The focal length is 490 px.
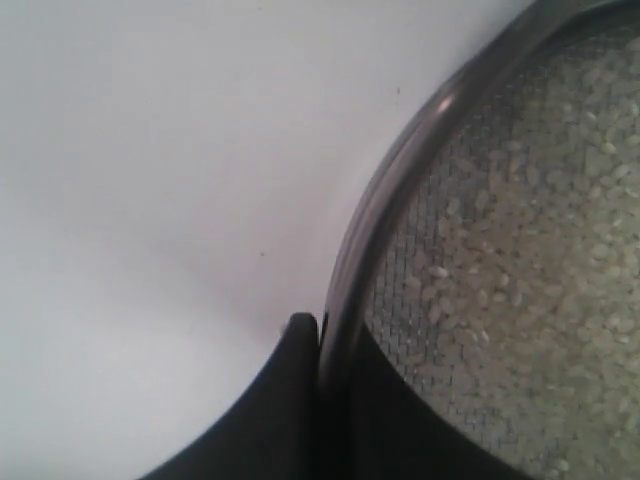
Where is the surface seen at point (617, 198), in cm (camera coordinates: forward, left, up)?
(12.8, -7.7, 0.5)

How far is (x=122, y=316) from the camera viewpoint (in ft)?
0.436

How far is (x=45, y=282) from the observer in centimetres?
13.1

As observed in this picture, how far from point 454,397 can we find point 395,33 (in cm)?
9.6

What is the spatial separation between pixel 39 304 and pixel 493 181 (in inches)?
4.81

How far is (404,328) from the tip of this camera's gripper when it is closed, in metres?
0.022

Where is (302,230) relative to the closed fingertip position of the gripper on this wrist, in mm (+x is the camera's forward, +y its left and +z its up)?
(12, 6, 28)

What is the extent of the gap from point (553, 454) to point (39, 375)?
0.139 metres

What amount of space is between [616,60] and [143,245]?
0.130 metres

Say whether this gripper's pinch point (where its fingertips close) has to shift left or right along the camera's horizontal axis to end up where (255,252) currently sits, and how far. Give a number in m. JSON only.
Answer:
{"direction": "left", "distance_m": 0.019}

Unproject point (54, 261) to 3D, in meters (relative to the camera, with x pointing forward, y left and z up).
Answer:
(0.130, 0.069, -0.011)

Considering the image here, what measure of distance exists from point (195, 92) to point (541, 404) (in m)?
0.123

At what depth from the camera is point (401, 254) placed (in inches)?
4.93

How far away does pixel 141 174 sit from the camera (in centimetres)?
13.0

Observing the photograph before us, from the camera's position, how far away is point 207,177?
5.12 inches

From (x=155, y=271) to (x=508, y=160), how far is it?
0.096 m

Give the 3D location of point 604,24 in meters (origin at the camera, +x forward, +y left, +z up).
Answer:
(0.124, -0.071, 0.048)

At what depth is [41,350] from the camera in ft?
0.434

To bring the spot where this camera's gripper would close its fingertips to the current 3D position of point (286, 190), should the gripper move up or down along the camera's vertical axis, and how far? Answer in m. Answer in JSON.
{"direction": "up", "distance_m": 0.039}

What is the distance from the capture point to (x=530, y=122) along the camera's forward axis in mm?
125

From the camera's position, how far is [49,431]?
135mm

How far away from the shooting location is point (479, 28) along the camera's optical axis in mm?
127
